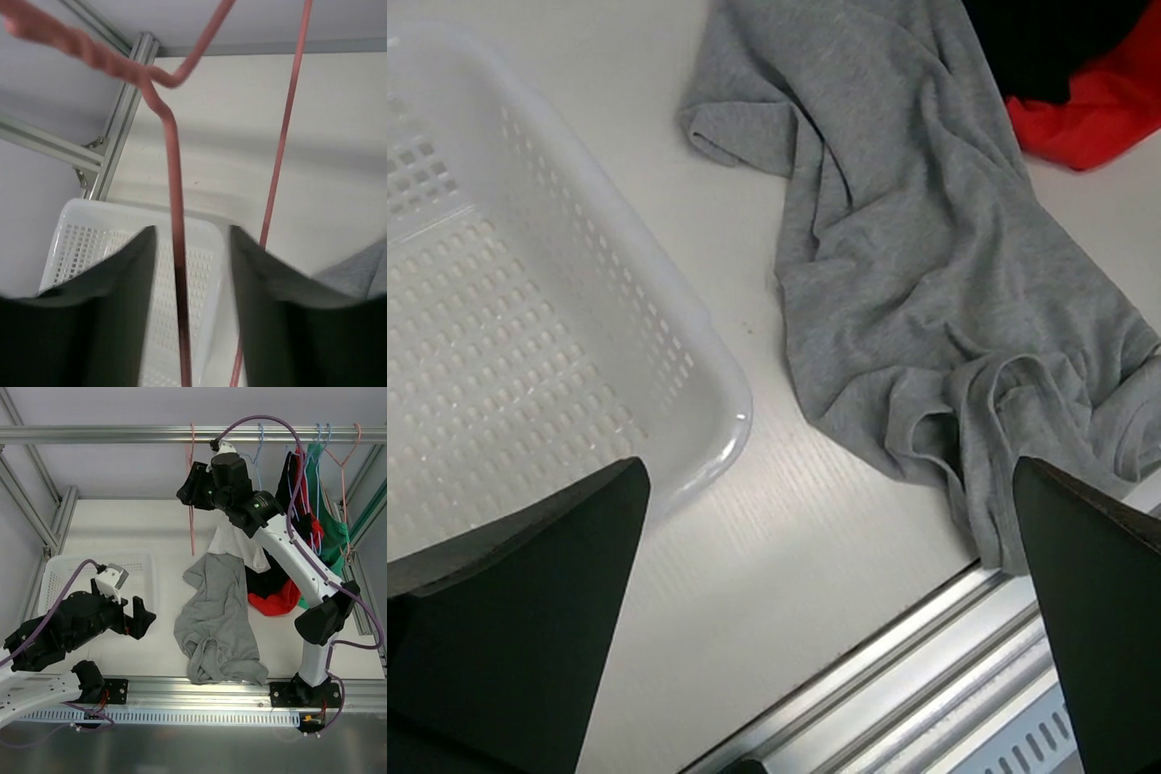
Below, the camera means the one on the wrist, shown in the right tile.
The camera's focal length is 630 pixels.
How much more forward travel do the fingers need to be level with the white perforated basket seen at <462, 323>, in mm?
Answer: 184 mm ahead.
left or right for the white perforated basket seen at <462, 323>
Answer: The answer is left.
